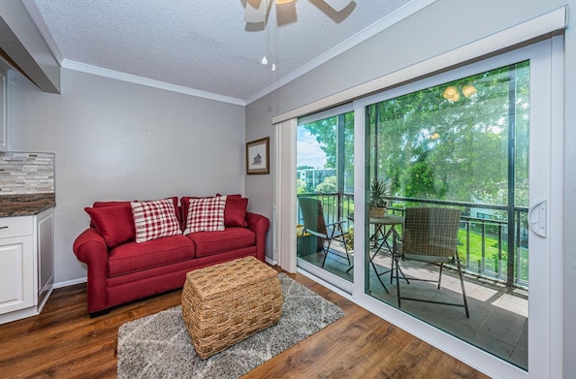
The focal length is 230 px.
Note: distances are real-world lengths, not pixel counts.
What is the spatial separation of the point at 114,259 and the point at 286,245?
172cm

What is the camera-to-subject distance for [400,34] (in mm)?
1694

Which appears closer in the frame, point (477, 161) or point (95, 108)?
point (477, 161)

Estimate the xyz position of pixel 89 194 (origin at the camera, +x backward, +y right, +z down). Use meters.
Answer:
(-2.72, -2.22, 0.06)

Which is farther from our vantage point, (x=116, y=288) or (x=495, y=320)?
(x=116, y=288)

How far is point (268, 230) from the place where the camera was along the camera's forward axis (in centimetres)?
328

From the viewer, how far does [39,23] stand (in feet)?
6.19

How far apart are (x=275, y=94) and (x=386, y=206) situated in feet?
6.69

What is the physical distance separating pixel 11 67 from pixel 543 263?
4293 millimetres

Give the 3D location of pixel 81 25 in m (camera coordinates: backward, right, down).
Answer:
(-1.95, -1.65, -1.32)

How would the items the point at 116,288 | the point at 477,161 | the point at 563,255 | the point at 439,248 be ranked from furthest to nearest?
the point at 116,288
the point at 439,248
the point at 477,161
the point at 563,255

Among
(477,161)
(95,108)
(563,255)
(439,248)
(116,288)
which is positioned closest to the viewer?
(563,255)

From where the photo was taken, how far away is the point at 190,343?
1.68 meters

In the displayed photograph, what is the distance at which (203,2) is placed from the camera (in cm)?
163

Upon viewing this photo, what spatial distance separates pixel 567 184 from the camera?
1060 mm

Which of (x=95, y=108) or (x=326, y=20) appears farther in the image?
(x=95, y=108)

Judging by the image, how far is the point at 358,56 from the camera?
199 centimetres

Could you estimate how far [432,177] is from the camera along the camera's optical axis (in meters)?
1.67

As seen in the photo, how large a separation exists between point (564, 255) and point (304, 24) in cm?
217

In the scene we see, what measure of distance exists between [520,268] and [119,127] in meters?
3.89

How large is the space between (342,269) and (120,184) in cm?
281

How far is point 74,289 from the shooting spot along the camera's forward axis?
8.37ft

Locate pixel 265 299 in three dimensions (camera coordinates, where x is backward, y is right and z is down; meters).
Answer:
(-1.74, -0.16, 0.81)
